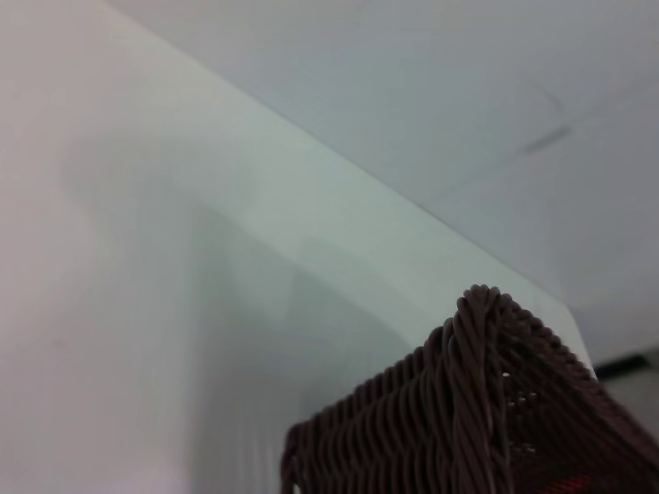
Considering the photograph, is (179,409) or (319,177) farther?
(319,177)

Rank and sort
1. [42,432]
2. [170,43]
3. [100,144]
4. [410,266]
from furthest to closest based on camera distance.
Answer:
[410,266] > [170,43] > [100,144] > [42,432]

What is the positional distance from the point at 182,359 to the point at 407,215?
35.2cm

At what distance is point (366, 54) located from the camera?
46.7 centimetres

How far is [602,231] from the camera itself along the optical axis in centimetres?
74.0

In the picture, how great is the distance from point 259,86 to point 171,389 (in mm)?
264

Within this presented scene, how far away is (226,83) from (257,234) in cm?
12.9

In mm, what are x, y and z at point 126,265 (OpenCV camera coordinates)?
(-97, 8, 312)

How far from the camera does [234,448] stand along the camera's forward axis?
312 mm

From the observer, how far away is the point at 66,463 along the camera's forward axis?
0.803 feet

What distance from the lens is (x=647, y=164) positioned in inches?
24.94

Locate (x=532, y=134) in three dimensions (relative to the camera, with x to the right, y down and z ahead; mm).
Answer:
(190, -105, 571)

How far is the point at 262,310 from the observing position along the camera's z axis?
37.5 centimetres

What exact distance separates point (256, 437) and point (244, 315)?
7.0cm

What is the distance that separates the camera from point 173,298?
0.325 metres

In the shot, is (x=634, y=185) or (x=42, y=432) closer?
(x=42, y=432)

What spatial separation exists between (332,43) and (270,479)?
0.982 ft

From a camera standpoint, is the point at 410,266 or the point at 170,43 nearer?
the point at 170,43

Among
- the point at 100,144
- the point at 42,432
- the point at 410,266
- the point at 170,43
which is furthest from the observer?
the point at 410,266

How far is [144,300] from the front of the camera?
1.018ft

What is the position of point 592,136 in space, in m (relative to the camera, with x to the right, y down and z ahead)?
(0.249, -0.105, 0.585)

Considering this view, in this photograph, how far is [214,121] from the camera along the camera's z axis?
0.429 m

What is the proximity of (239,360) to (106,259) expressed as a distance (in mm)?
89
